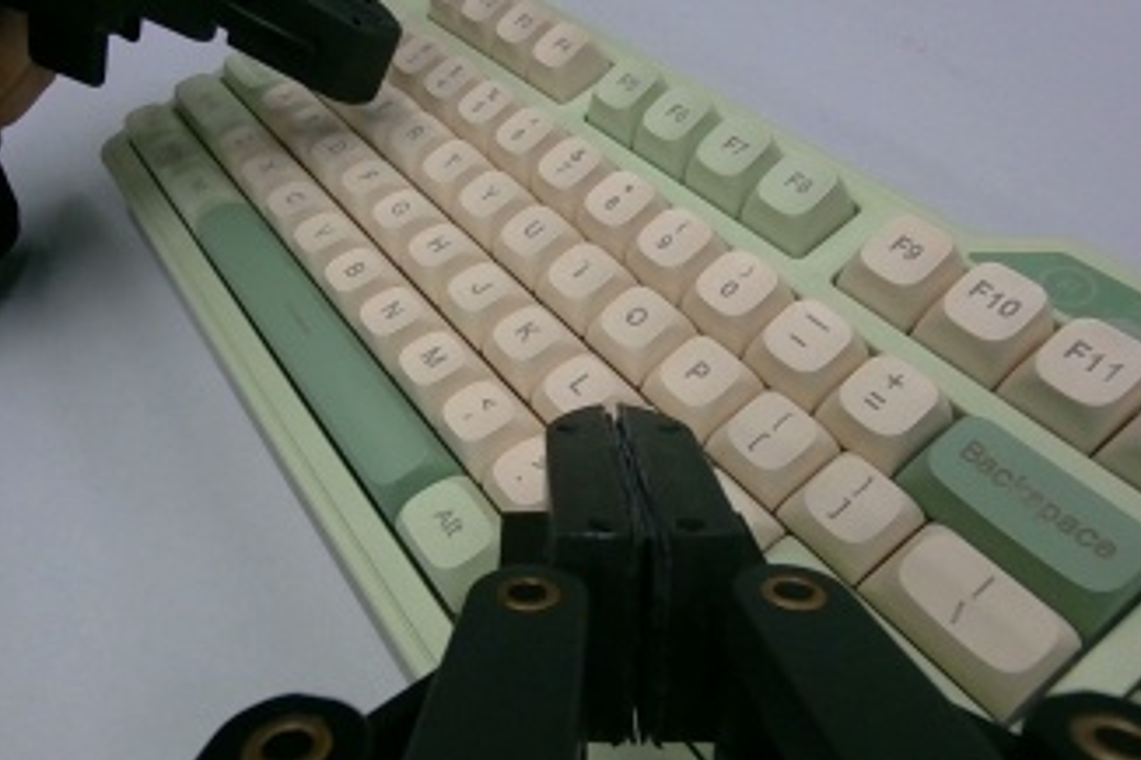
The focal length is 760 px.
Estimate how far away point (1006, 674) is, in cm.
11.0
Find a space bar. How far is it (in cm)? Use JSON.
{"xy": [390, 446], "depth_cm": 15.7}
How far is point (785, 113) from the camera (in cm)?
23.5
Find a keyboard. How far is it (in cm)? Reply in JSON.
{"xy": [533, 239], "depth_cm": 17.8}
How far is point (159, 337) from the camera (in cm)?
22.9
